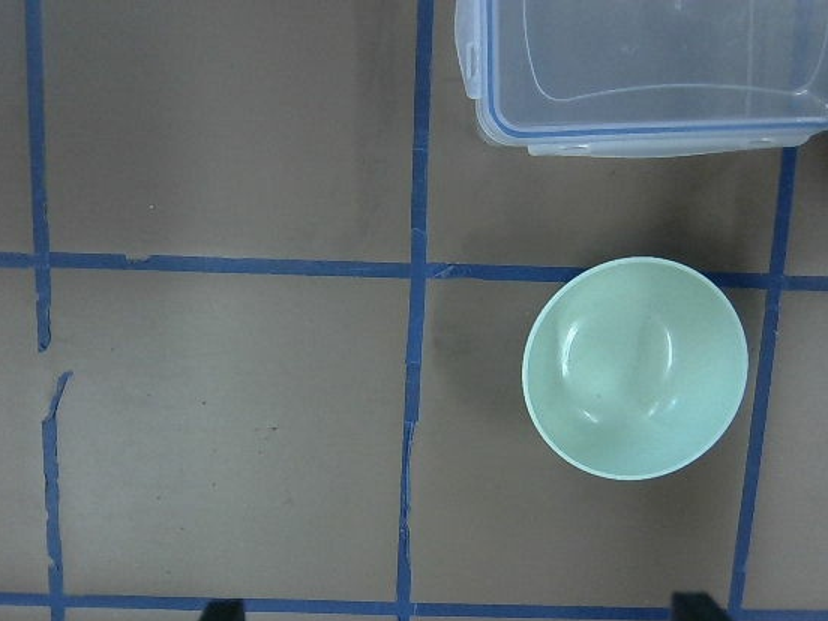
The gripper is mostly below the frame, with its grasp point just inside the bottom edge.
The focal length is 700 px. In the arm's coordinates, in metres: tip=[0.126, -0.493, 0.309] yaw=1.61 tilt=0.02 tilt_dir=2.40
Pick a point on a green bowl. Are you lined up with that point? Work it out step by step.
Green bowl: pixel (636, 359)
Where the gripper would land: (415, 400)
Offset right in the picture ≈ 0.149 m
Offset up in the picture ≈ 0.024 m
Picture right, in the arm's axes = (cos(yaw), sin(yaw)) = (cos(1.61), sin(1.61)) = (-0.039, 0.999)
Picture up, in the arm's axes = (-sin(yaw), cos(yaw)) = (-0.999, -0.039)
Move = offset right × picture right + offset up × picture up = 0.149 × (-0.039, 0.999) + 0.024 × (-0.999, -0.039) = (-0.030, 0.148) m
Target = tip + move = (0.126, -0.493) + (-0.030, 0.148) = (0.096, -0.345) m
Length of the move = √((-0.030)² + 0.148²) = 0.151 m
Lined up (within 0.02 m)? 0.151 ≥ 0.02, so no
